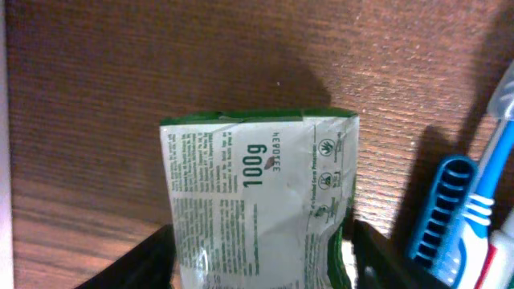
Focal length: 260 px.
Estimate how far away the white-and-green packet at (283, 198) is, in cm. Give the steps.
Physical span ~ 5.1 cm
Opposite edges: (169, 198), (352, 198)
Apparent span = 352 - 169 = 183 px
Distance = focal length * physical span / apparent span = 260 * 5.1 / 183 = 7.2 cm
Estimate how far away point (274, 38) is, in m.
0.091
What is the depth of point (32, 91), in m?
0.097
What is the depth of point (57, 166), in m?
0.102
